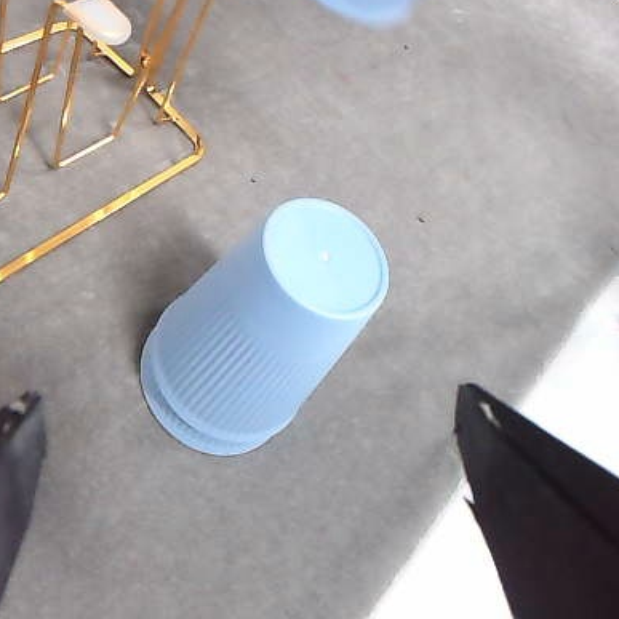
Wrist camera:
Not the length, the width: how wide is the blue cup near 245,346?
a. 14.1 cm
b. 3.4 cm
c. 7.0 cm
c
